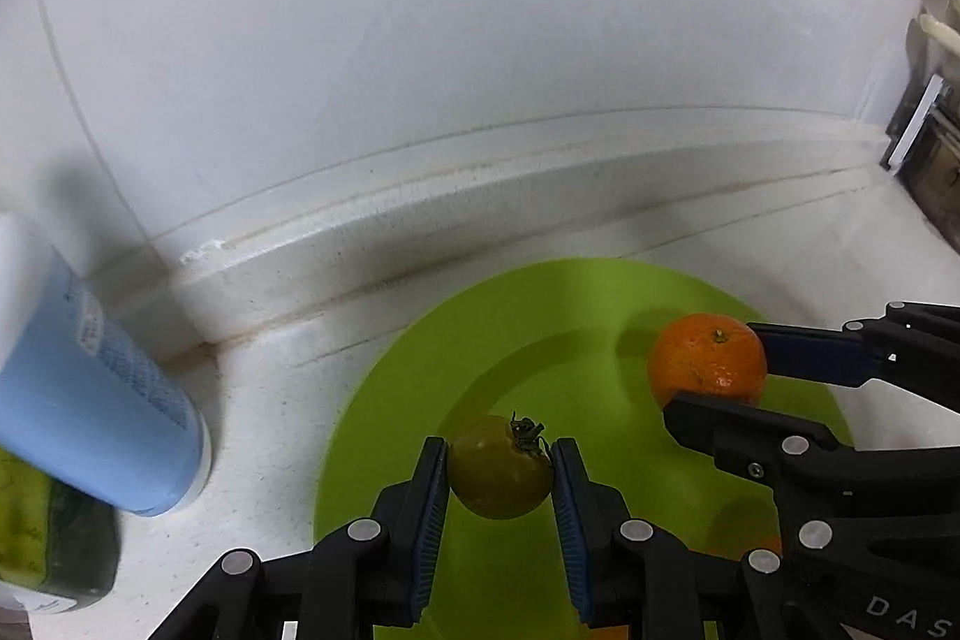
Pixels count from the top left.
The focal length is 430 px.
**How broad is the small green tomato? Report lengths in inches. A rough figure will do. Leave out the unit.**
1

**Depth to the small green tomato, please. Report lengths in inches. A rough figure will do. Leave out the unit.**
4

